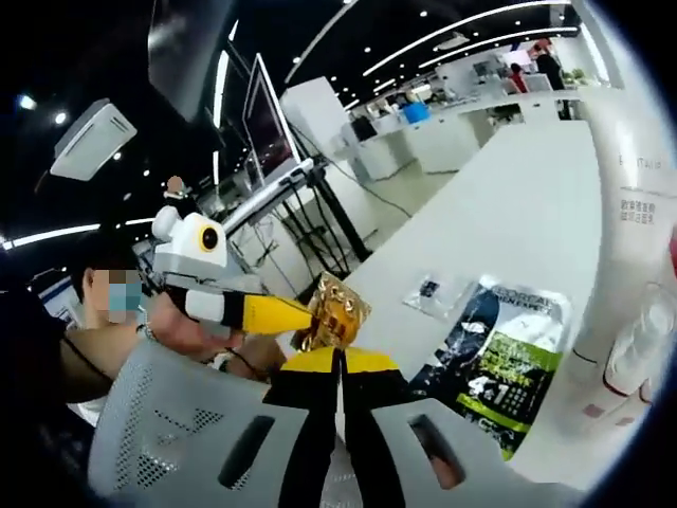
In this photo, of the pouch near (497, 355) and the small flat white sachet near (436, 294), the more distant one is the small flat white sachet.
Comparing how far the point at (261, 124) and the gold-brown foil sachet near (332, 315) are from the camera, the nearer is the gold-brown foil sachet near (332, 315).
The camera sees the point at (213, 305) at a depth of 144 mm.
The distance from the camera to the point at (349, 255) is 1955 mm.
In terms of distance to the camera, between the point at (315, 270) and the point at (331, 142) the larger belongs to the point at (331, 142).
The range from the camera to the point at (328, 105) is 3554 mm.
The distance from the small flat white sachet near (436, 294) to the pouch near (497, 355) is 110 mm.
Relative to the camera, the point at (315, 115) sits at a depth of 3502 mm.
